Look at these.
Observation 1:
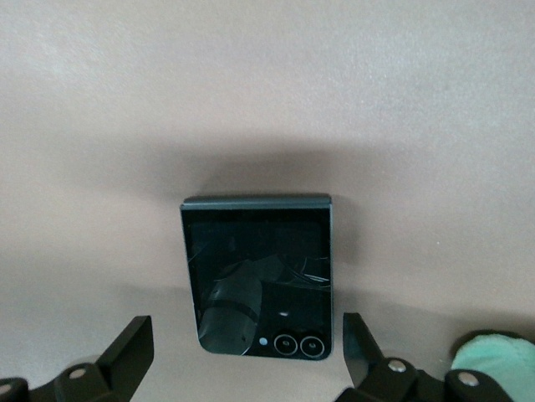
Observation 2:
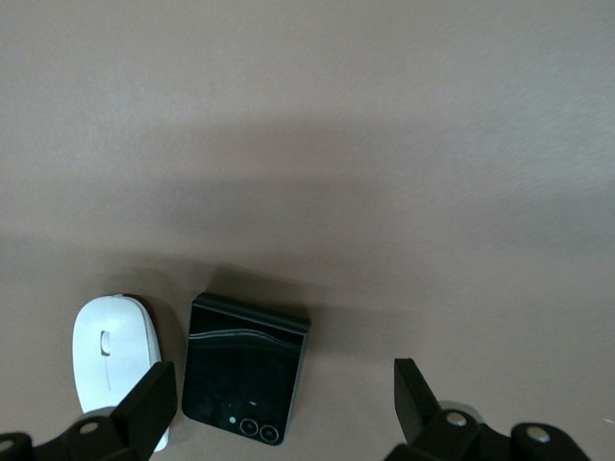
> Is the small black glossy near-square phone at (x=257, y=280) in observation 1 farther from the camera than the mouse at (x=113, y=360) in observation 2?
No
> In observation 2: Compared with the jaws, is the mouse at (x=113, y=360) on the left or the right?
Left
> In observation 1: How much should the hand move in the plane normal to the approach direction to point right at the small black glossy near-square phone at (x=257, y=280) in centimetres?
0.5 cm to the right, 2.3 cm up
